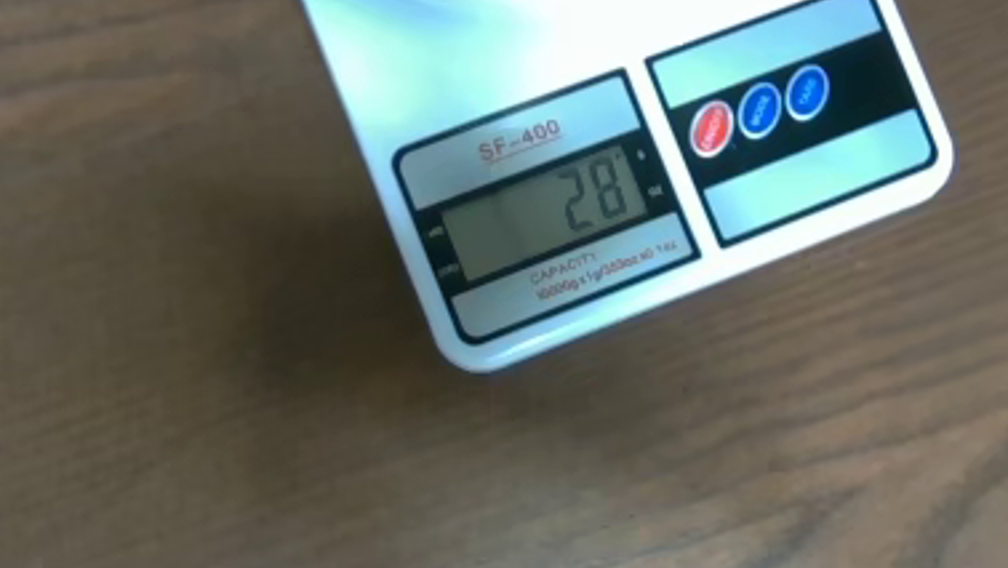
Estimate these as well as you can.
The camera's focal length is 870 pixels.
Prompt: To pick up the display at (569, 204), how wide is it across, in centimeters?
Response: 2.0 centimeters

